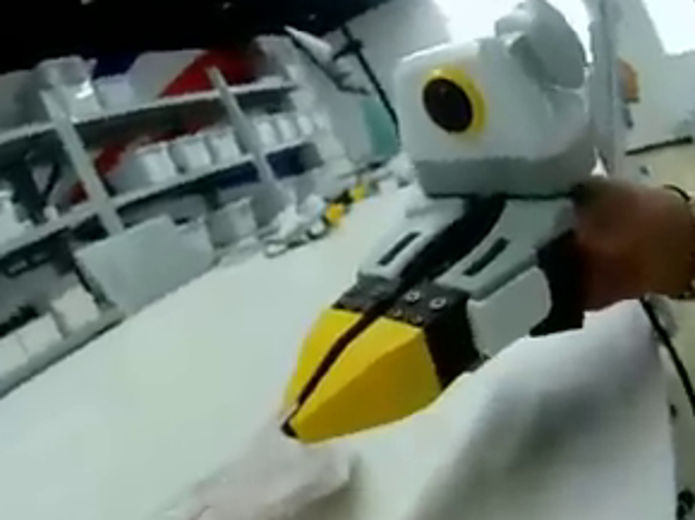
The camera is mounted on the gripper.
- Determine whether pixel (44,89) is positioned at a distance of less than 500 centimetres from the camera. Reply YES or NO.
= YES
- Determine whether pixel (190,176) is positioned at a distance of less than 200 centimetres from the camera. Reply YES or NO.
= NO
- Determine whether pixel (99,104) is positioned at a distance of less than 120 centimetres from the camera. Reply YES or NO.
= NO
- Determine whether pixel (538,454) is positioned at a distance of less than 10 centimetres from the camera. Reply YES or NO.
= NO
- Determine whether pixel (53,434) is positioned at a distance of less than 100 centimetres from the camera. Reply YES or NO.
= YES
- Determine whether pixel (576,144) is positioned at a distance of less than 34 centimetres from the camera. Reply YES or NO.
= YES
